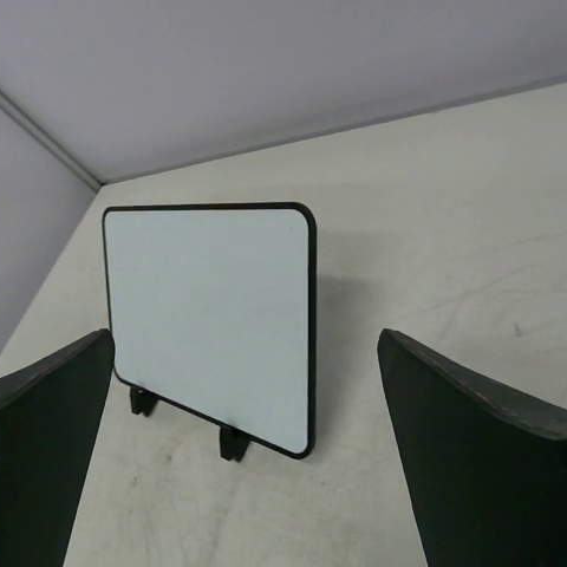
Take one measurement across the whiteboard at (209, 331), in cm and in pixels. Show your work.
Real span ≈ 20.6 cm
Edges: (209, 206), (209, 418)
Span in the image = 418 - 206 = 212 px
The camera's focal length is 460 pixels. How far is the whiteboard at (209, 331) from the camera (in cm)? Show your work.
Distance = focal length * real span / span in the image = 460 * 20.6 / 212 = 44.7 cm
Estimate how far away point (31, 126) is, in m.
0.903
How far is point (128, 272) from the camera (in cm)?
51.3
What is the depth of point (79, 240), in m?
0.910
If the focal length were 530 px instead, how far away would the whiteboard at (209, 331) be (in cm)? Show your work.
Distance = focal length * real span / span in the image = 530 * 20.6 / 212 = 51.5 cm
